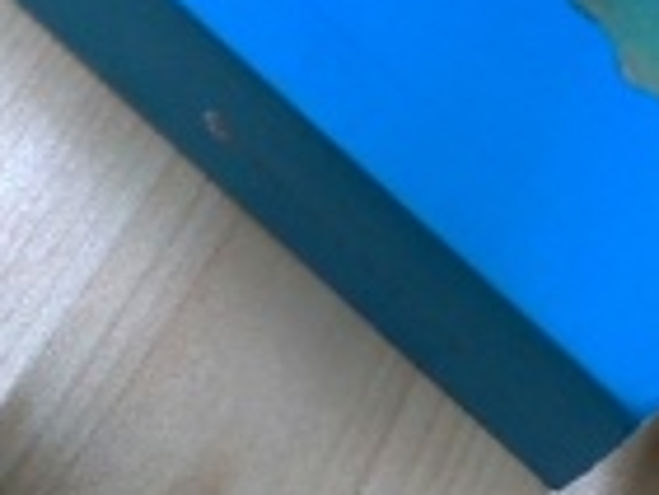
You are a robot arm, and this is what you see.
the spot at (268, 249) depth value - 112 millimetres
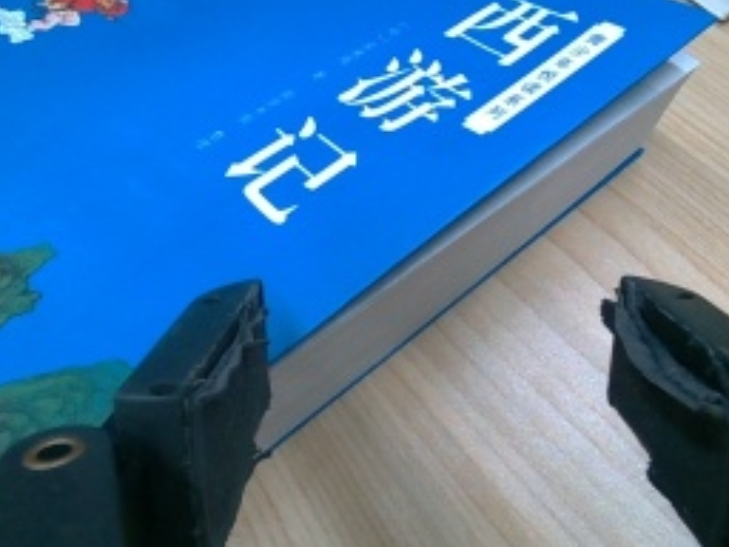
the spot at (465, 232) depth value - 124 millimetres
